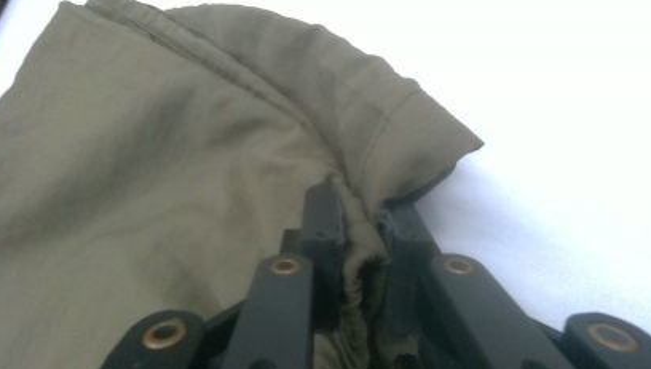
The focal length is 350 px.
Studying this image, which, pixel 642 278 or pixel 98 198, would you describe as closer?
pixel 642 278

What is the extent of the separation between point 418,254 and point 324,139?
53 mm

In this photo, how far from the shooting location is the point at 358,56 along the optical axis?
4.15 inches

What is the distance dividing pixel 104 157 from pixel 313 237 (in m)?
0.127

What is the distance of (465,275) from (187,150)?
0.120m

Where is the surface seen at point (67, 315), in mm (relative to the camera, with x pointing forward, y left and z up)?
(158, 119, -61)

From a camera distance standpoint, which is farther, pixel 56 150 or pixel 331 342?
pixel 56 150

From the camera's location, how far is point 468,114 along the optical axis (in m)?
0.124

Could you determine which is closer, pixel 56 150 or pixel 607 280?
pixel 607 280

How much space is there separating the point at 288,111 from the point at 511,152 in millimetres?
77

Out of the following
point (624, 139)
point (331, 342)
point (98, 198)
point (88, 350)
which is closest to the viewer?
point (331, 342)

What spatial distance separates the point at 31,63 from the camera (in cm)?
18.9

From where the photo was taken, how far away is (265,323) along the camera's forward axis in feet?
0.177

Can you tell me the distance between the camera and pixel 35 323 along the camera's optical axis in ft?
0.543

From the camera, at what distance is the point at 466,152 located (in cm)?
9.1

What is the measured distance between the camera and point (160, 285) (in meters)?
0.134

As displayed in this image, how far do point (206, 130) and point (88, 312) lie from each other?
0.097m

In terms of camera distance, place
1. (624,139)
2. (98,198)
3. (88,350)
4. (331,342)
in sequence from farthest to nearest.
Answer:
1. (98,198)
2. (88,350)
3. (624,139)
4. (331,342)

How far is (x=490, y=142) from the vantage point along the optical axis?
0.119 metres

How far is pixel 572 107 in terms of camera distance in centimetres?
11.3

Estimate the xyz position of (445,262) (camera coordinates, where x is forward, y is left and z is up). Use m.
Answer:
(0.070, -0.024, -0.016)

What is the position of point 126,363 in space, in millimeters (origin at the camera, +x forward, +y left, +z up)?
(50, 29, -26)

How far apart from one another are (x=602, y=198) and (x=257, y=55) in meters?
0.122
